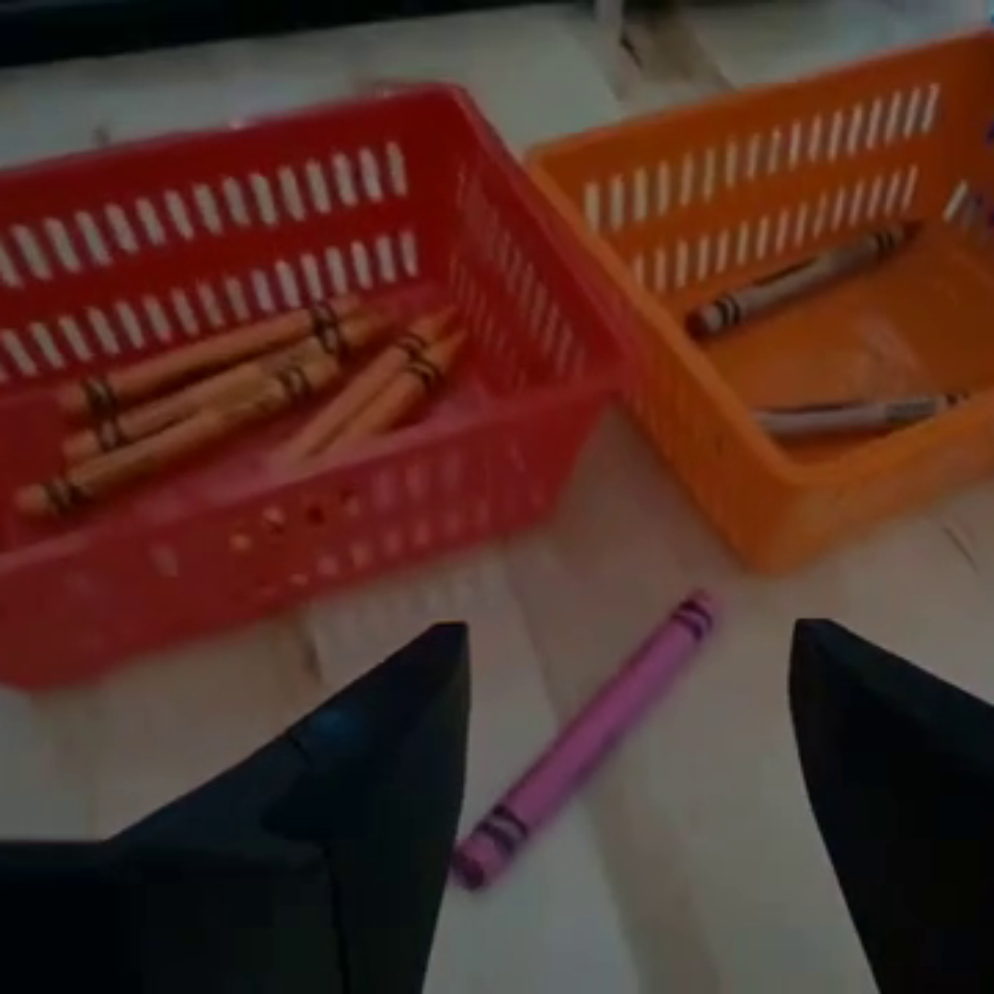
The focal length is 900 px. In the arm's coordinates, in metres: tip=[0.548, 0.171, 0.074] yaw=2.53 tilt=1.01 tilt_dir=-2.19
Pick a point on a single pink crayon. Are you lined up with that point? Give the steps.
Single pink crayon: at (581, 738)
Spot straight below the gripper: (600, 849)
Gap right in the picture ≈ -0.004 m
Gap up in the picture ≈ 0.021 m
Picture right, in the arm's axes = (cos(yaw), sin(yaw)) = (cos(2.53), sin(2.53)) = (-0.819, 0.574)
Picture up, in the arm's axes = (-sin(yaw), cos(yaw)) = (-0.574, -0.819)
Move = gap right · picture right + gap up · picture up = -0.004 · (-0.819, 0.574) + 0.021 · (-0.574, -0.819) = (-0.009, -0.019) m
New position = tip + move = (0.548, 0.171) + (-0.009, -0.019) = (0.539, 0.152) m
Length of the move = √((-0.009)² + (-0.019)²) = 0.021 m
Lined up (within 0.02 m)? 0.021 ≥ 0.02, so no
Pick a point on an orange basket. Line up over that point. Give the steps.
Orange basket: at (909, 277)
Spot straight below the gripper: (600, 849)
Gap right in the picture ≈ 0.101 m
Gap up in the picture ≈ 0.170 m
Picture right, in the arm's axes = (cos(yaw), sin(yaw)) = (cos(2.53), sin(2.53)) = (-0.819, 0.574)
Picture up, in the arm's axes = (-sin(yaw), cos(yaw)) = (-0.574, -0.819)
Move = gap right · picture right + gap up · picture up = 0.101 · (-0.819, 0.574) + 0.170 · (-0.574, -0.819) = (-0.180, -0.081) m
New position = tip + move = (0.548, 0.171) + (-0.180, -0.081) = (0.368, 0.090) m
Length of the move = √((-0.180)² + (-0.081)²) = 0.197 m
Lined up to begin with (within 0.02 m)? 0.197 ≥ 0.02, so no
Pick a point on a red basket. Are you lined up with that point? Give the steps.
Red basket: at (183, 415)
Spot straight below the gripper: (600, 849)
Gap right in the picture ≈ -0.101 m
Gap up in the picture ≈ 0.101 m
Picture right, in the arm's axes = (cos(yaw), sin(yaw)) = (cos(2.53), sin(2.53)) = (-0.819, 0.574)
Picture up, in the arm's axes = (-sin(yaw), cos(yaw)) = (-0.574, -0.819)
Move = gap right · picture right + gap up · picture up = -0.101 · (-0.819, 0.574) + 0.101 · (-0.574, -0.819) = (0.025, -0.141) m
New position = tip + move = (0.548, 0.171) + (0.025, -0.141) = (0.573, 0.030) m
Length of the move = √(0.025² + (-0.141)²) = 0.143 m
Lined up (within 0.02 m)? 0.143 ≥ 0.02, so no
